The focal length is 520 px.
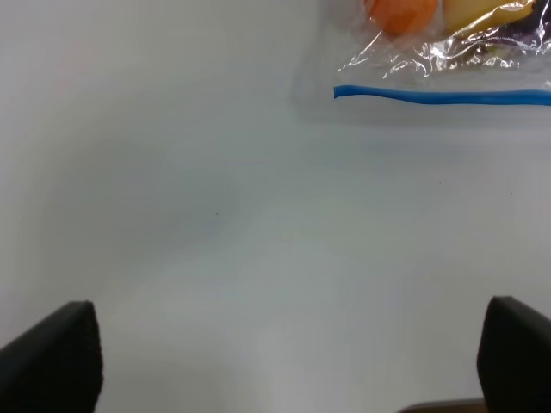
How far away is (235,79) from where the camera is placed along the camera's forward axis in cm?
49.5

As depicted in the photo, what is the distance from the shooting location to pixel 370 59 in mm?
506

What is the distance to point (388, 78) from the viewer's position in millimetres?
500

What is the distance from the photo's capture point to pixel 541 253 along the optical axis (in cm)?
42.1

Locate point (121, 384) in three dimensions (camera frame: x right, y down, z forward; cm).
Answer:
(-10.5, 12.4, 36.4)

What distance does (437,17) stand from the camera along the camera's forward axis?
50.9cm

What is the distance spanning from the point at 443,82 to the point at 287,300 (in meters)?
0.265

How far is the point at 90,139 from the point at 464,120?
339 mm

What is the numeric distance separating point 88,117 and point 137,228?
0.404ft

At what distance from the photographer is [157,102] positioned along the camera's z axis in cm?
48.3

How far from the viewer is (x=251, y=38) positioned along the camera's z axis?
515 mm

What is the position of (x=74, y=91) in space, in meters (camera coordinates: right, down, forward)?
(-0.184, -0.103, 0.485)

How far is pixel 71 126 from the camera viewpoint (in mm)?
470

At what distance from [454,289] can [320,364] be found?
11.9 centimetres

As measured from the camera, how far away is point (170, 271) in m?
0.405

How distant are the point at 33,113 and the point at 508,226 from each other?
42.2 centimetres

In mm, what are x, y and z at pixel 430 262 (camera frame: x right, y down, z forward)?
(123, 47, 415)

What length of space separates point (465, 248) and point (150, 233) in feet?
0.831
